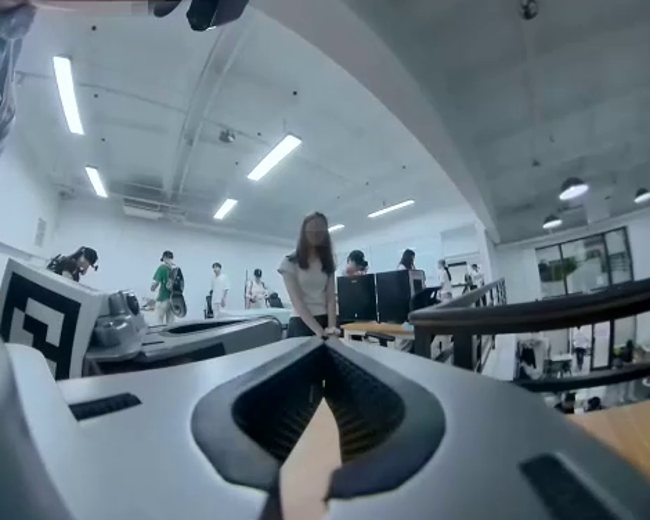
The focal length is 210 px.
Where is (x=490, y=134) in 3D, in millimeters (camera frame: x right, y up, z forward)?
(2783, 2031, 2584)

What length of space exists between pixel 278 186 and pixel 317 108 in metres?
2.382

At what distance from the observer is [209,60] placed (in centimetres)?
138.0

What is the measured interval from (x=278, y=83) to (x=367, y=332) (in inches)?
114.48

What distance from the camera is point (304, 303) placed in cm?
129.4

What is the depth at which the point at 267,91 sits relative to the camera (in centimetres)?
213.3

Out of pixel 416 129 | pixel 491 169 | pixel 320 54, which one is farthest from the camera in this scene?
pixel 491 169

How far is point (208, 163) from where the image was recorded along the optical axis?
3.535 meters

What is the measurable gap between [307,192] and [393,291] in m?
3.925

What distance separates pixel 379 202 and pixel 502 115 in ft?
11.253

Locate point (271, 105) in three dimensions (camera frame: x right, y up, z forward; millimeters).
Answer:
(-736, 2096, 2373)

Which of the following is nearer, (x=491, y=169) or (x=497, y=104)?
(x=497, y=104)

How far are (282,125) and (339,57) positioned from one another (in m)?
2.419

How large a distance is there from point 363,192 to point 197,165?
12.775ft

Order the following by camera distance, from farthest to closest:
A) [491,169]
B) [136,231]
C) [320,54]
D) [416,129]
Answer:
[136,231] → [491,169] → [320,54] → [416,129]

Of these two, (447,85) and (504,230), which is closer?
(447,85)

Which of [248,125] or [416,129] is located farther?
[248,125]

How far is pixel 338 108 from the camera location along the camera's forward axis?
2.494m

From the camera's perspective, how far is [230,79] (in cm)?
185.4

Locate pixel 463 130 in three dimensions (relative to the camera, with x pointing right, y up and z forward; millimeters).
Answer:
(2270, 2050, 2642)

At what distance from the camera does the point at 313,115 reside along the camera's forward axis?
102.72 inches

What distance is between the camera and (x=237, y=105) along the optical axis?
2294 mm

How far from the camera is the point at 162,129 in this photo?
232.0 centimetres
